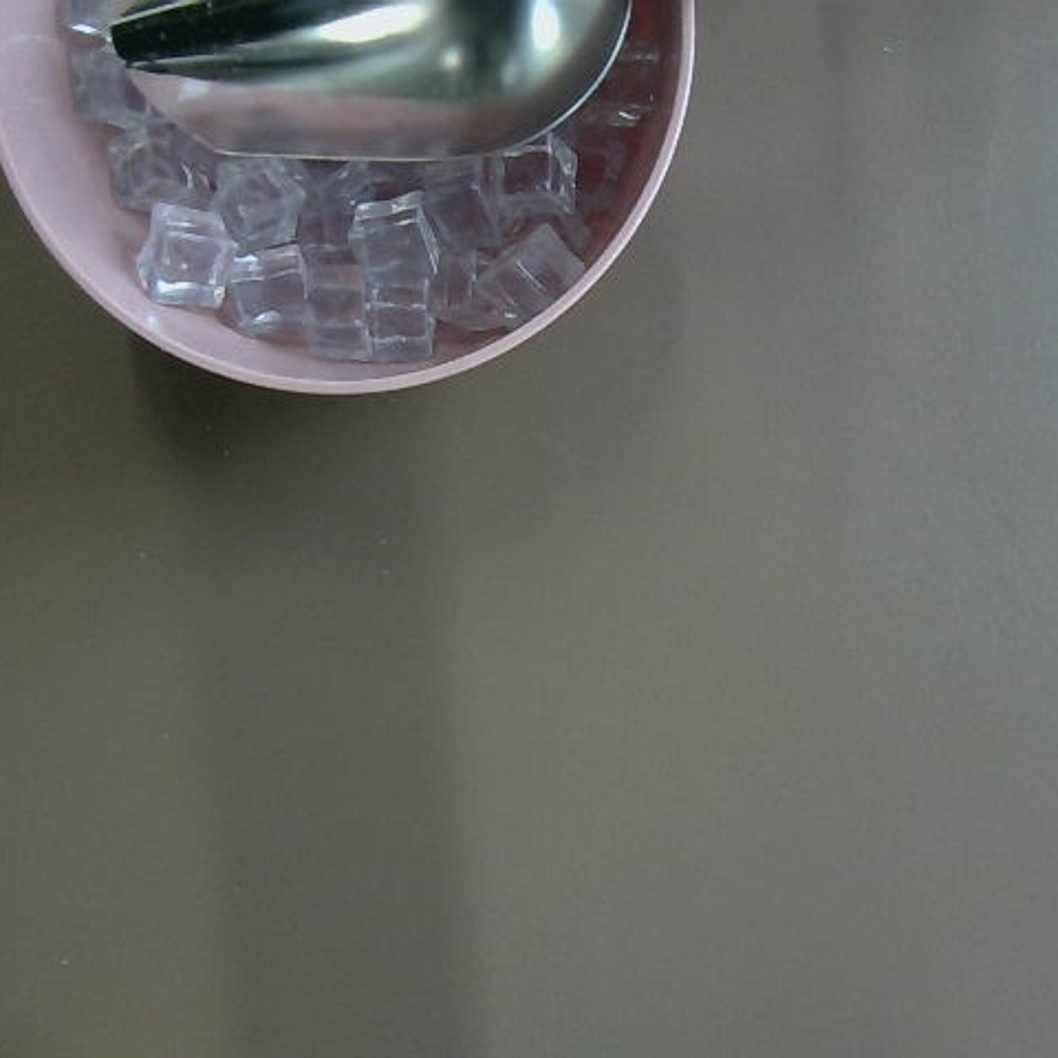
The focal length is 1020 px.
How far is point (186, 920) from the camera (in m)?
0.39
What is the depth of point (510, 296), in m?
0.32
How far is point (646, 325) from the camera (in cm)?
38.3
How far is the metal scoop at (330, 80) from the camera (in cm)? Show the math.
Actual size ~ 13.7 cm
Edge pixels: (135, 80), (598, 80)
Apparent size = 598 - 135 = 463 px
Distance = focal length * actual size / apparent size = 1020 * 13.7 / 463 = 30.2 cm
